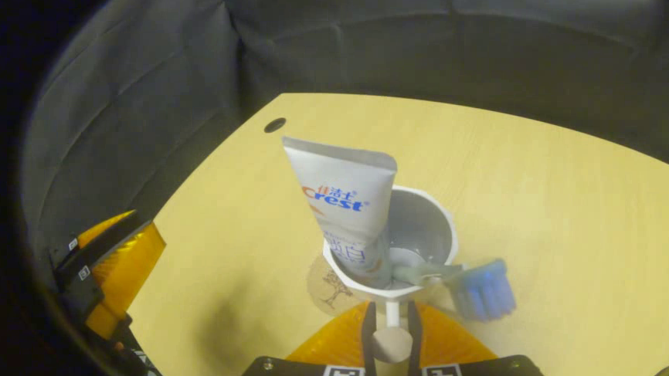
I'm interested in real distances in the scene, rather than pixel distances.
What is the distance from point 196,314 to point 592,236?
0.49 meters

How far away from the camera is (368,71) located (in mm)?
513

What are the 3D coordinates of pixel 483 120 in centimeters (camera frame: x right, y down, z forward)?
(21.6, -12.2, 32.3)

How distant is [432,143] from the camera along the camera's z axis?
31.9 cm

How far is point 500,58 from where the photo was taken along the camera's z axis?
30.6cm

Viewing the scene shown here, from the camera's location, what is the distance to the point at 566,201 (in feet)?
0.65

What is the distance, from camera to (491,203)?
23.4cm

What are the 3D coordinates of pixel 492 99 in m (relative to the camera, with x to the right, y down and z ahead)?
(0.277, -0.196, 0.377)

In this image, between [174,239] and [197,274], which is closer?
[197,274]

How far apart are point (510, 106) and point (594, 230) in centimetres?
30.2

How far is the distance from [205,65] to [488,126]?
0.74 meters

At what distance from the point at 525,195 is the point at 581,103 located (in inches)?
10.18

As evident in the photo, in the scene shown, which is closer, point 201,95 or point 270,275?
point 270,275

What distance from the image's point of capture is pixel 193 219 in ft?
1.24

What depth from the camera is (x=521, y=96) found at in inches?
12.96

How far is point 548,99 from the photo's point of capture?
294 millimetres

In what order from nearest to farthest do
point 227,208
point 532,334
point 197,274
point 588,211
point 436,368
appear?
1. point 436,368
2. point 532,334
3. point 588,211
4. point 197,274
5. point 227,208

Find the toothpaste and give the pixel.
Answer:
(348, 207)

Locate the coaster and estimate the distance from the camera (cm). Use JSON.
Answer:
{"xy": [330, 288], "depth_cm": 23.1}

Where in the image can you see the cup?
[429, 218]
